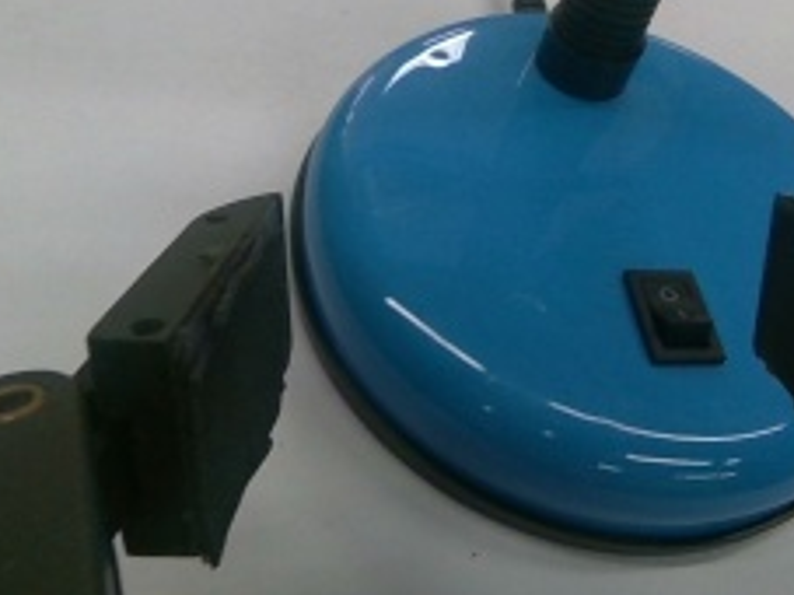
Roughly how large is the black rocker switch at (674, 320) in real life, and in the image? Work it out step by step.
True span ≈ 2.0 cm
Endpoints: (656, 269), (689, 361)
Span in the image = √((689 − 656)² + (361 − 269)²) = 98 px
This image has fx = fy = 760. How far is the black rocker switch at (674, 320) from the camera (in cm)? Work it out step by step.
Depth = focal length × true span ÷ span in the image = 760 × 2.0 ÷ 98 = 15.5 cm
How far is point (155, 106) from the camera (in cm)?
19.2
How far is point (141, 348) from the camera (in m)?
0.06
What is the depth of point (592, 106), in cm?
18.5
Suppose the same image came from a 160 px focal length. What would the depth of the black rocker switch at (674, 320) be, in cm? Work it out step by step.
Depth = focal length × true span ÷ span in the image = 160 × 2.0 ÷ 98 = 3.3 cm
